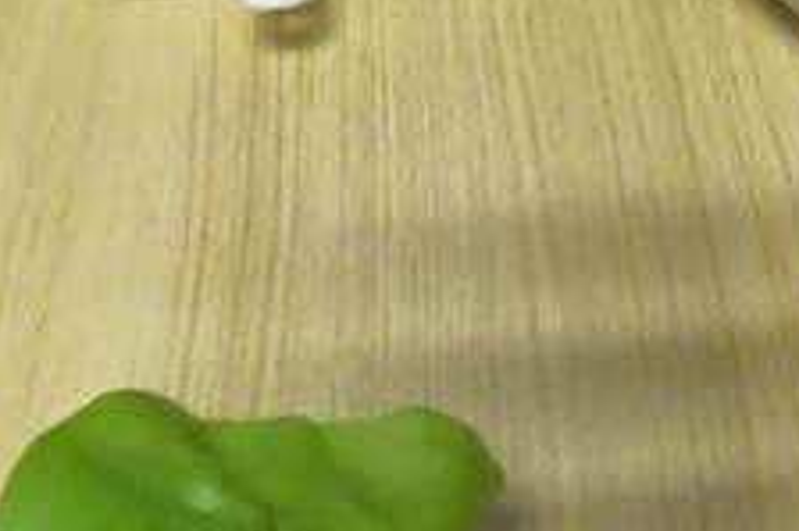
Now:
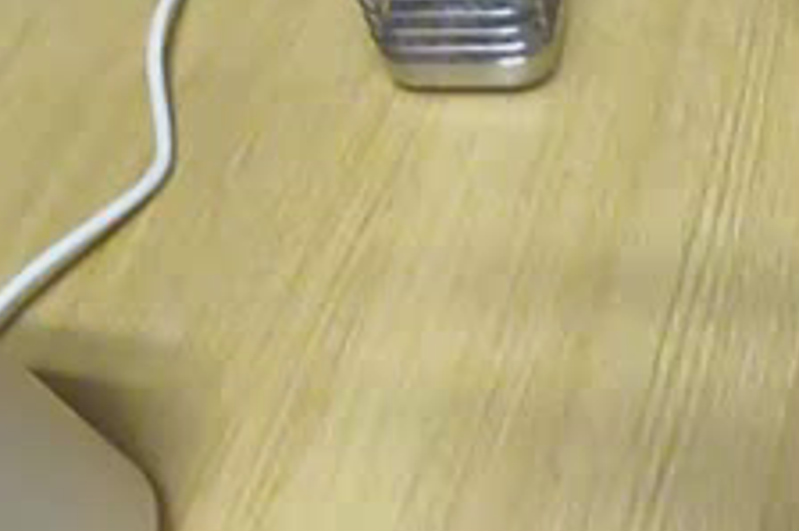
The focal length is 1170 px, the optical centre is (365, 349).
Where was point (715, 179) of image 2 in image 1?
out of view
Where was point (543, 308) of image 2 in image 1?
out of view
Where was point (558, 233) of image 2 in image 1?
out of view
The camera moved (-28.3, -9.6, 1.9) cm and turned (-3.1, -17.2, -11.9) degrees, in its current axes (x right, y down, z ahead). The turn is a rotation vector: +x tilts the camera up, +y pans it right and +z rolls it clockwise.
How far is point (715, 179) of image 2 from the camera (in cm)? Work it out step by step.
Match in image 1: out of view, so can't triangulate
Depth by eye ≈ 41.7 cm
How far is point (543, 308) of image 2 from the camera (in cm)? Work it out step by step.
Match in image 1: out of view, so can't triangulate
Depth by eye ≈ 40.5 cm
